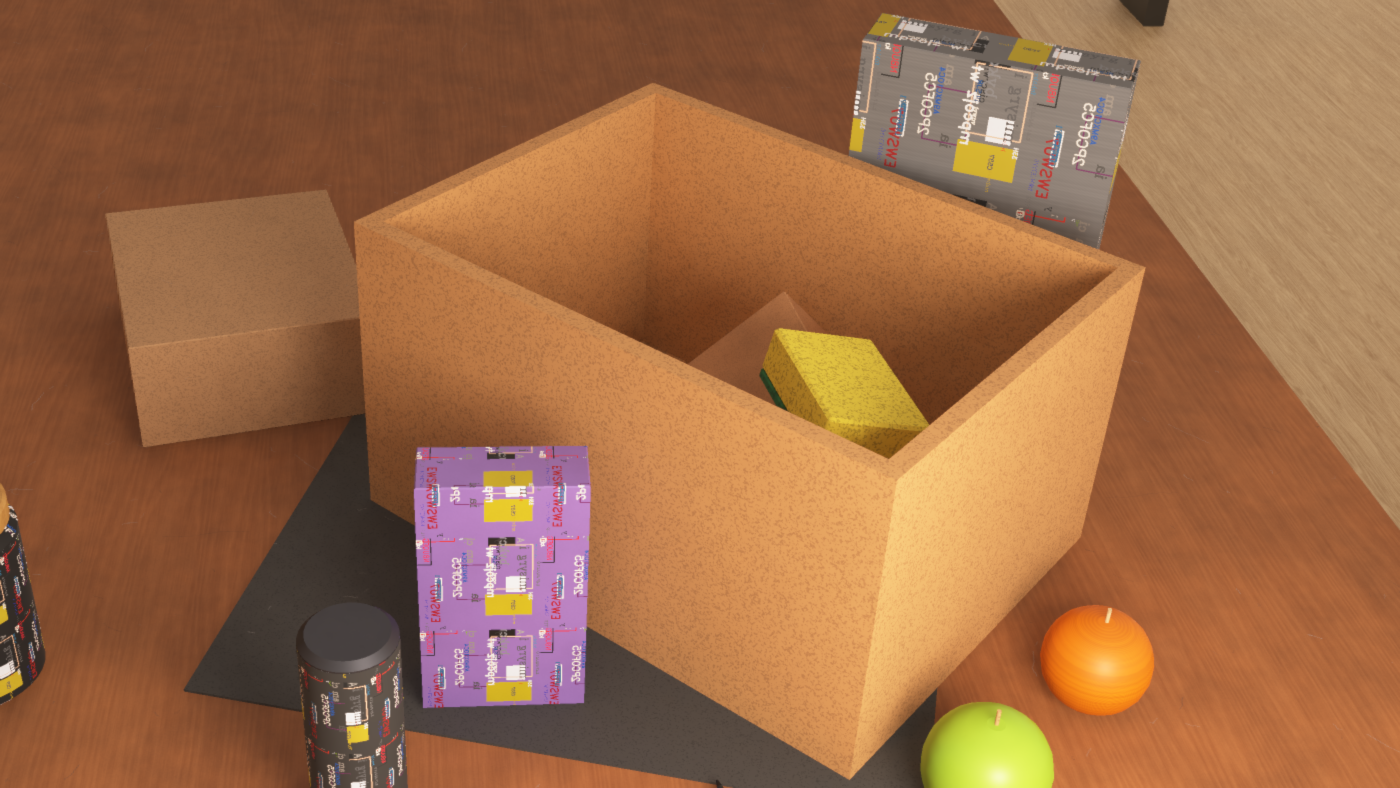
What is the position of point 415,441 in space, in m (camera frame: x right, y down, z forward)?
(-0.188, 0.031, 1.112)

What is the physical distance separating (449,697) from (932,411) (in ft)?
1.35

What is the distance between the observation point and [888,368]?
3.384 feet

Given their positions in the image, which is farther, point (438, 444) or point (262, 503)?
point (262, 503)

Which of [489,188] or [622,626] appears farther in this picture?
[489,188]

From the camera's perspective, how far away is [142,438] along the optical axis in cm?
120.4

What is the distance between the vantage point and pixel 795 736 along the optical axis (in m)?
1.00

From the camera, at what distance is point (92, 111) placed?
165.9 cm

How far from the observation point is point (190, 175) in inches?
61.44

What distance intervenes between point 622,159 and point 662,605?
372 mm

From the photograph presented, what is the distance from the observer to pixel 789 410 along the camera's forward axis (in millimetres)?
1004

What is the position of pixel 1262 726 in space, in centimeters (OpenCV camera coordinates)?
(35.0, 20.7, 104.6)

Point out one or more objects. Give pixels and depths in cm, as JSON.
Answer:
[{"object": "box", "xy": [502, 574], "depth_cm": 96.0}]

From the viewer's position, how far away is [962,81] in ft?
3.71

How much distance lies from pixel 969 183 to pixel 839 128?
0.58m

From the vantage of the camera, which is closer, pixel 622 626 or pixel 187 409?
pixel 622 626

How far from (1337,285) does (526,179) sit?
2401 millimetres

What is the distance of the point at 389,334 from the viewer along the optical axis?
1080 mm
